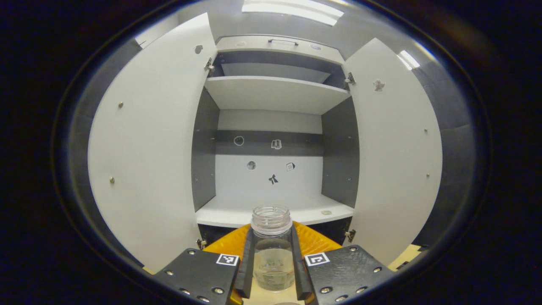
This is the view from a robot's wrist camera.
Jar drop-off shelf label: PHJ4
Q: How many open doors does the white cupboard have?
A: Two doors
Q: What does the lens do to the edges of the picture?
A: The wide fisheye lens bends the view and leaves dark, rounded borders around it.
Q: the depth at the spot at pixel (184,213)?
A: 23.8 centimetres
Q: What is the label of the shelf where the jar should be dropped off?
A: The jar should go to the shelf labelled PHJ4.
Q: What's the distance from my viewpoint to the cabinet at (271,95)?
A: 47.1 centimetres
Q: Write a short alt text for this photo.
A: A gripper holds a clear jar in front of an open, mostly empty white cabinet.
